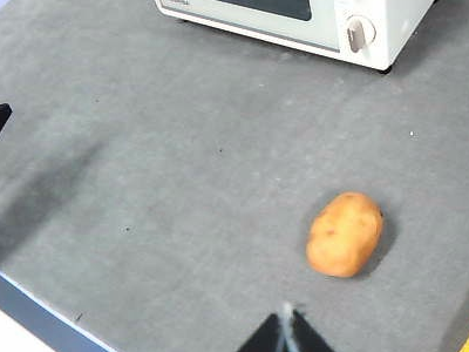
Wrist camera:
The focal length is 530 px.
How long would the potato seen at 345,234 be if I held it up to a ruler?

8.6 cm

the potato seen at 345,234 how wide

6.1 cm

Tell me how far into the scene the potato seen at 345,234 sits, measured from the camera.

48.2 cm

